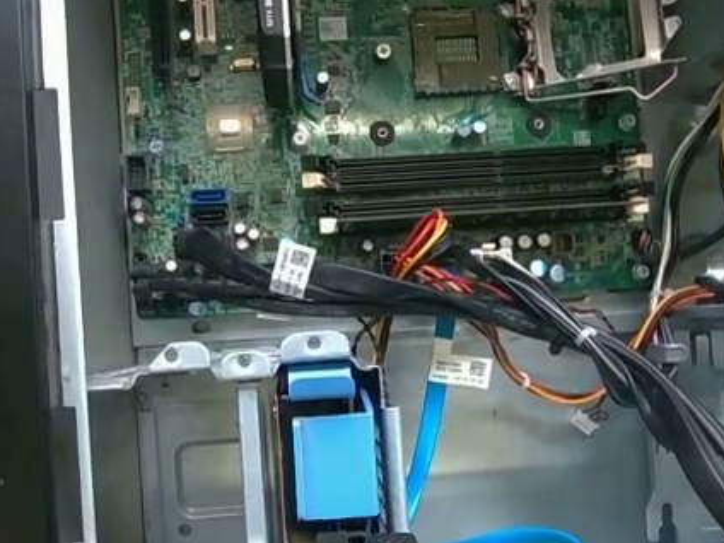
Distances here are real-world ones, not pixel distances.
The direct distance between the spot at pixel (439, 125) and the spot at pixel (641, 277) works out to 12 cm.
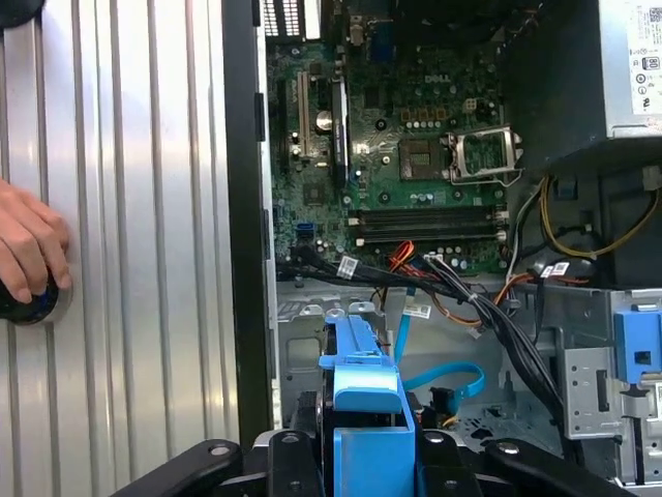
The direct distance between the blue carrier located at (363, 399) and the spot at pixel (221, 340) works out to 34 cm.
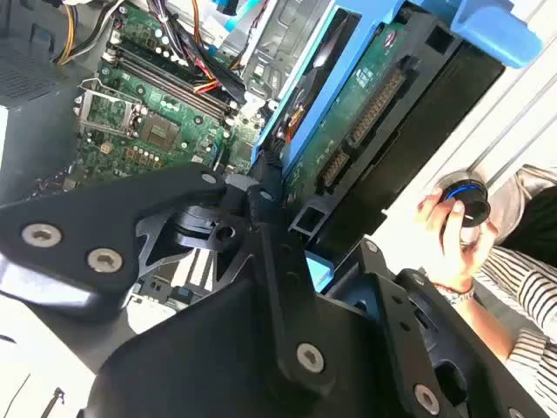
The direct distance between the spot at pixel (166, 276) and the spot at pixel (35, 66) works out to 28 cm.
